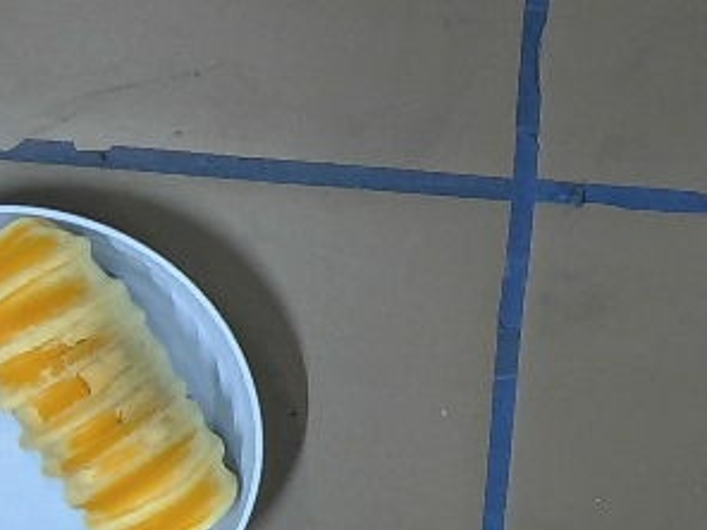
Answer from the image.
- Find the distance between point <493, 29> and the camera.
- 45.2 cm, roughly.
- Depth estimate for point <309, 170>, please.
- Depth: 47.9 cm.
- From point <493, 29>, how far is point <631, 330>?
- About 14.3 cm.
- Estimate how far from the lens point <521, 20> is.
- That's 45.0 cm.
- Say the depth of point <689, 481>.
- Roughly 49.0 cm.
